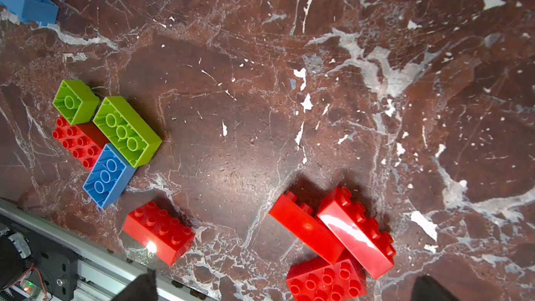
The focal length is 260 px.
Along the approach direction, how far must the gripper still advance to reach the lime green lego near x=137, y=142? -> Around 16.8 centimetres
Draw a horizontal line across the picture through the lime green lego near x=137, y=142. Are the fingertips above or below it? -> Below
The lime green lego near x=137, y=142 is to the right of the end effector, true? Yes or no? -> No
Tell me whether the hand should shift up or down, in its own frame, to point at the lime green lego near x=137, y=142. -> Down
